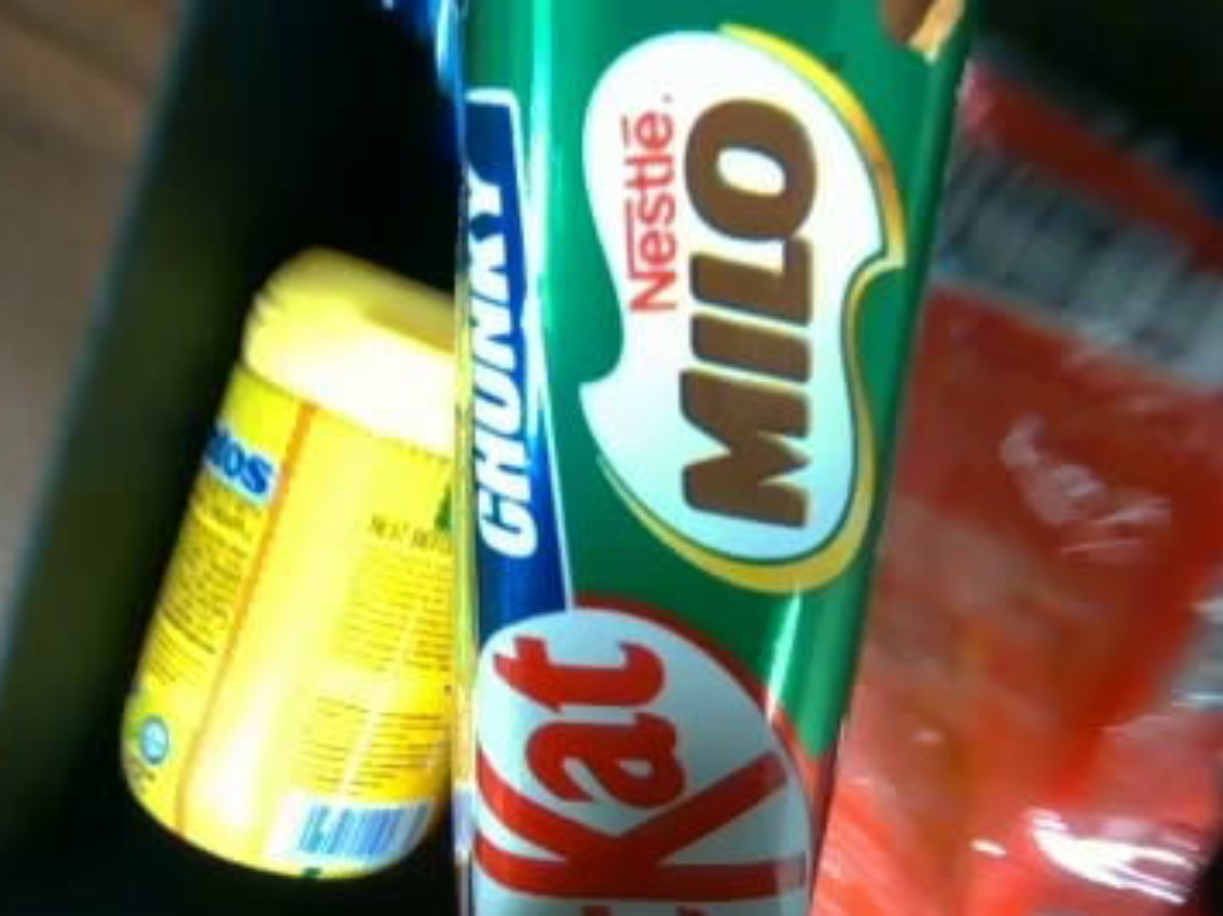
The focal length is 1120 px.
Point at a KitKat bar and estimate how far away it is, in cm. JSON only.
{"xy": [707, 132], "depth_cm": 5.4}
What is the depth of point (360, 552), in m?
0.160
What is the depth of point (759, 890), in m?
0.066
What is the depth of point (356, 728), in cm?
16.7
